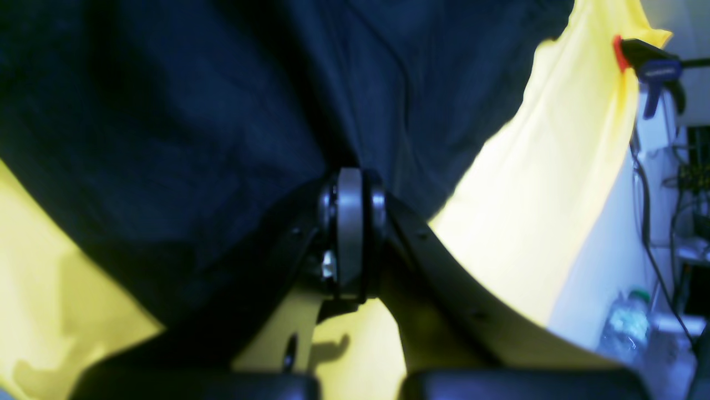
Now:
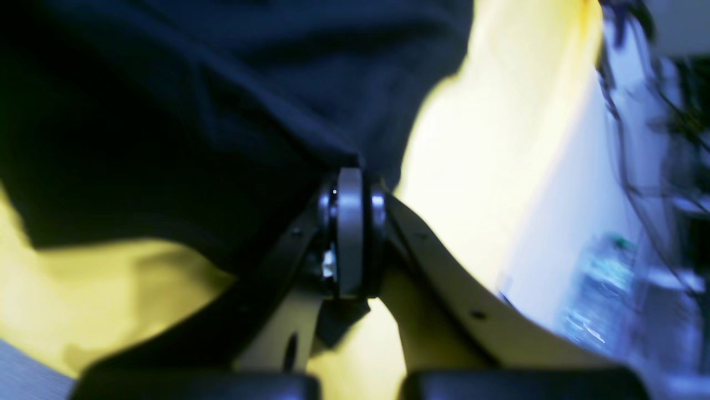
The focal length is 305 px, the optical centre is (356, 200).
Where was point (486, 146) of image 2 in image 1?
[543, 207]
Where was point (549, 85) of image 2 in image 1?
[594, 145]
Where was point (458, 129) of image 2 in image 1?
[522, 191]
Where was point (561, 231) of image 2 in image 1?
[592, 286]
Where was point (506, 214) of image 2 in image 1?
[553, 273]
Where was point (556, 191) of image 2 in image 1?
[591, 248]
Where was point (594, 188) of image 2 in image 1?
[620, 242]
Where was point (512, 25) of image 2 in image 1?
[569, 90]
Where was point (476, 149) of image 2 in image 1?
[534, 210]
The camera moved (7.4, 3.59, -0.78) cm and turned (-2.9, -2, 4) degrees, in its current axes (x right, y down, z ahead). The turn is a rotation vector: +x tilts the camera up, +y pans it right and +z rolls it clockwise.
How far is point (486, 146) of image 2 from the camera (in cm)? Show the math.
Same point in image 1: (543, 207)
Lens distortion: small
Without the rotation = (543, 207) rotated by (2.9, 2, -4) degrees = (558, 178)
Shift in x = 558 − 486 = 72 px
Pixels from centre = 558 − 356 = 202 px
Depth = (focal length × move right − pixels from centre × move ahead) / shift = (305 × 7.4 − 202 × (-0.78)) / 72 = (2257 − (-157.56)) / 72 = 2414.56 / 72 = 33.5 cm
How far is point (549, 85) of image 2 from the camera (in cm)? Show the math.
Same point in image 1: (594, 145)
Lens distortion: small
Without the rotation = (594, 145) rotated by (2.9, 2, -4) degrees = (609, 109)
Shift in x = 609 − 549 = 60 px
Pixels from centre = 609 − 356 = 253 px
Depth = (focal length × move right − pixels from centre × move ahead) / shift = (305 × 7.4 − 253 × (-0.78)) / 60 = (2257 − (-197.34)) / 60 = 2454.34 / 60 = 40.9 cm
